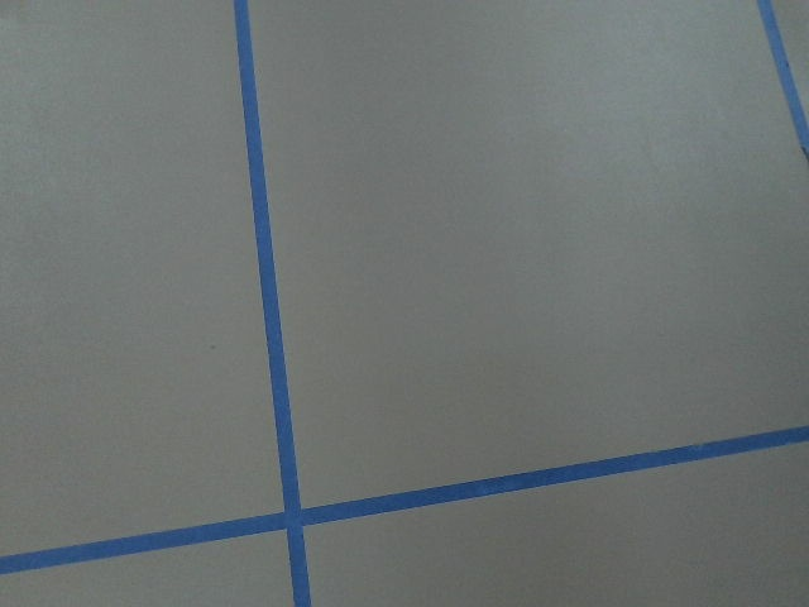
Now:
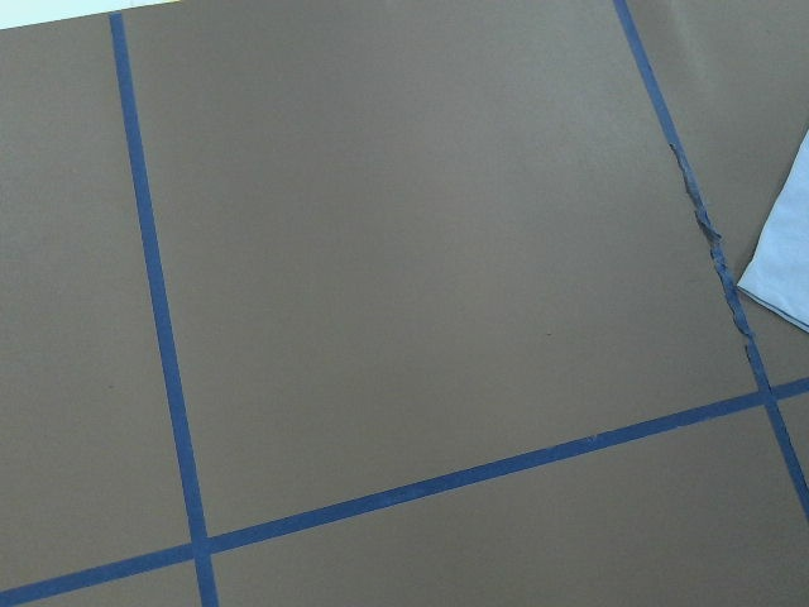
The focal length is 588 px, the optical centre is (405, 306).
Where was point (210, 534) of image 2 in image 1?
[304, 505]
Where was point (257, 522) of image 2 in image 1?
[351, 498]
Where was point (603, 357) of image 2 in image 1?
[716, 364]
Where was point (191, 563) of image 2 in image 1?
[283, 533]
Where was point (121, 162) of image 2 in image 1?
[235, 117]
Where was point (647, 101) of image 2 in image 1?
[781, 100]
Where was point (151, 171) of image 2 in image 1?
[264, 129]
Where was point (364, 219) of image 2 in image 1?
[479, 198]
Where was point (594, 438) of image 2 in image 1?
[700, 447]
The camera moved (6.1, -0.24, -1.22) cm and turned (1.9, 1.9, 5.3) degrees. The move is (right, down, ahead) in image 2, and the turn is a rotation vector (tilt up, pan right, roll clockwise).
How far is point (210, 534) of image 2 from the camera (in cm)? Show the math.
In image 1: (304, 505)
Lens distortion: small
With the camera's turn undone = (304, 505) rotated by (-1.9, -1.9, -5.3) degrees = (303, 538)
Parallax in x = 303 - 210 = 93 px
Pixels from centre = 303 - 405 = -102 px
Depth = (focal length · move right - pixels from centre · move ahead) / parallax = (588 · 6.1 - (-102) · (-1.22)) / 93 = (3586.8 - 124.44) / 93 = 3462.36 / 93 = 37.2 cm
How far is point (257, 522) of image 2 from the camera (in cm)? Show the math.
In image 1: (351, 498)
Lens distortion: small
With the camera's turn undone = (351, 498) rotated by (-1.9, -1.9, -5.3) degrees = (350, 526)
Parallax in x = 350 - 257 = 93 px
Pixels from centre = 350 - 405 = -55 px
Depth = (focal length · move right - pixels from centre · move ahead) / parallax = (588 · 6.1 - (-55) · (-1.22)) / 93 = (3586.8 - 67.1) / 93 = 3519.7 / 93 = 37.8 cm
